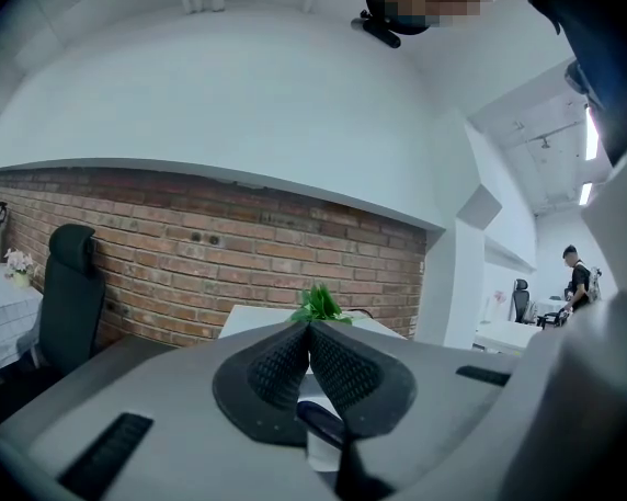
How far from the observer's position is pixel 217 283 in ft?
1.787

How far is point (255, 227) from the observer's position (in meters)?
0.593

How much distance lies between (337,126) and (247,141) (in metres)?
0.359

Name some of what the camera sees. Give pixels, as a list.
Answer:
- black chair [68,282]
- person [579,282]

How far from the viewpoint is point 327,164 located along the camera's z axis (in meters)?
0.541

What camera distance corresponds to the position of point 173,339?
47.5 cm

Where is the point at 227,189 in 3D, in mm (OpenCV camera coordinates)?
(-327, -233, 559)

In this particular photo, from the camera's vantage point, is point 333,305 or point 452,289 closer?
point 333,305

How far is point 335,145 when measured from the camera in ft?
1.819

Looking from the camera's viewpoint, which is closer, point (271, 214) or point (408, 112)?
point (271, 214)

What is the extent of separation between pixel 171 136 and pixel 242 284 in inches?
23.17

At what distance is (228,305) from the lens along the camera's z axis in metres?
0.553

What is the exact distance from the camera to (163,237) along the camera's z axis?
0.485 meters

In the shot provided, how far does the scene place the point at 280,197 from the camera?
62.1cm

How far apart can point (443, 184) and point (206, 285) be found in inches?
48.65

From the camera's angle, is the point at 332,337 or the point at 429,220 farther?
the point at 429,220

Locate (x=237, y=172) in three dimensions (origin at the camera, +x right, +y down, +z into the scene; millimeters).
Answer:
(-242, -248, 464)

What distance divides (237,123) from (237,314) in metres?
0.611
